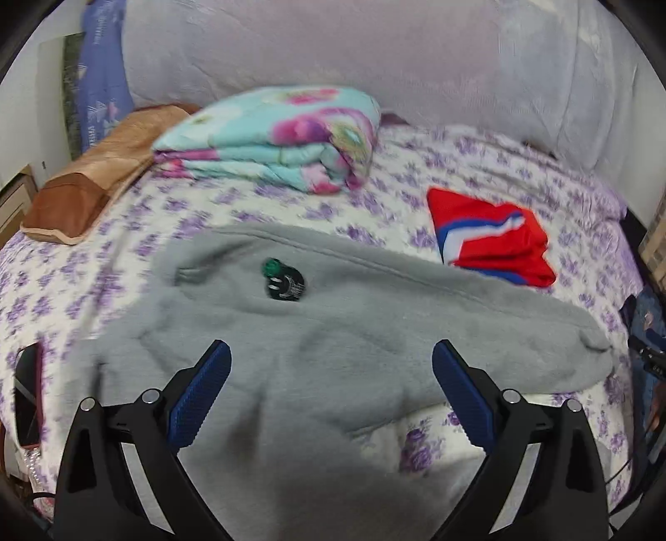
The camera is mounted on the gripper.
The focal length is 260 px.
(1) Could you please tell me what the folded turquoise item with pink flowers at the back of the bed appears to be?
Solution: A folded blanket
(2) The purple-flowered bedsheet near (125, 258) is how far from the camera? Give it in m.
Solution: 0.267 m
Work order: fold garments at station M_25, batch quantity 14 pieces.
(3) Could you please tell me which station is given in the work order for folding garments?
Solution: M_25
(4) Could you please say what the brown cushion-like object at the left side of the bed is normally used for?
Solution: Resting one's head
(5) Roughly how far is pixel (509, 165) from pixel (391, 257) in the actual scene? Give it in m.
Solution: 0.586 m
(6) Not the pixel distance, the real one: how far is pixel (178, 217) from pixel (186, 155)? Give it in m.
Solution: 0.168 m
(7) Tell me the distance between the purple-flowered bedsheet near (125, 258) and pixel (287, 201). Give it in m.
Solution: 0.257 m
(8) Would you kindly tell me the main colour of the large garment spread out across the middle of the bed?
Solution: Grey
